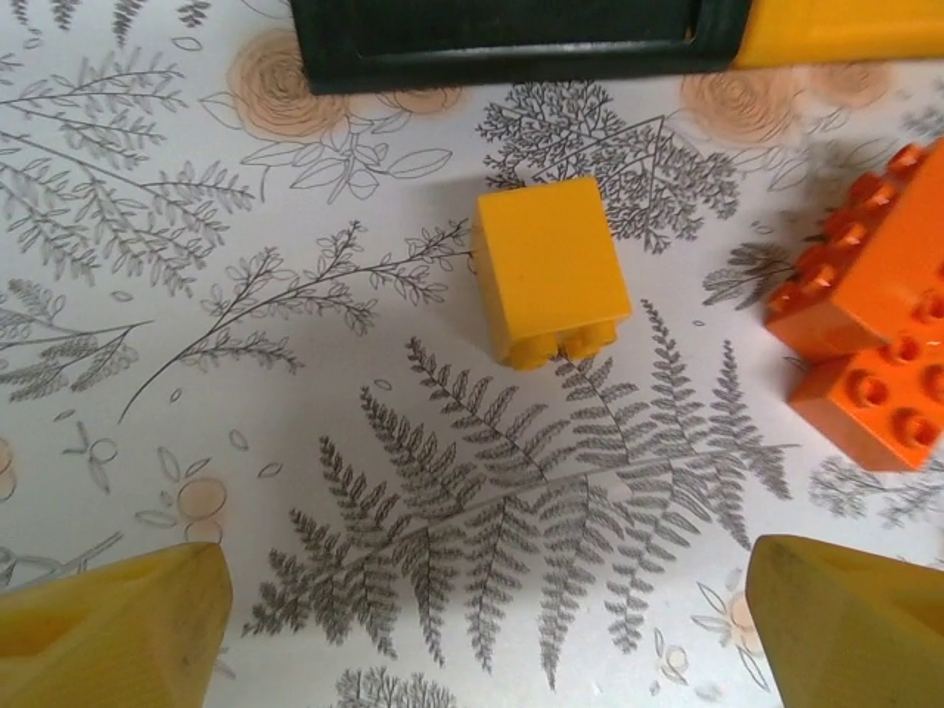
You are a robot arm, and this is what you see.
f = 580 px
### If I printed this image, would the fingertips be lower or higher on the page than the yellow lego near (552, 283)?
Lower

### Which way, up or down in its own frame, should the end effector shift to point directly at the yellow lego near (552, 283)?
Up

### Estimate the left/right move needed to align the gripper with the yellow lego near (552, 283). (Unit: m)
0.017 meters to the right

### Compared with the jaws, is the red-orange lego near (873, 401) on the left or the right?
Right

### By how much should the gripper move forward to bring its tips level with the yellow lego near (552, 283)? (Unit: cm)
6.6 centimeters

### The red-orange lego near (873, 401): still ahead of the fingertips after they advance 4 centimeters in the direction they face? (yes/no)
Yes

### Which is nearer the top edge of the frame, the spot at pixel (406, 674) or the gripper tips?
The gripper tips

